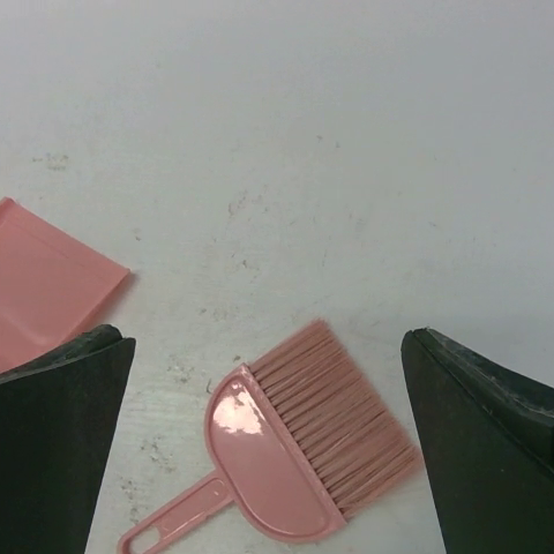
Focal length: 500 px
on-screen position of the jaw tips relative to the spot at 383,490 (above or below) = above
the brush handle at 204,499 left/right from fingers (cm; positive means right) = -4.2
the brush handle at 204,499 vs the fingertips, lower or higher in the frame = lower
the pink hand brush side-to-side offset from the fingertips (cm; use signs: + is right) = 2.6
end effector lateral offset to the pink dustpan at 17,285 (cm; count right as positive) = -20.5
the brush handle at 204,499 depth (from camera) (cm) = 32.6
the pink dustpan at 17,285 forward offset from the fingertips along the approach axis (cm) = 17.3
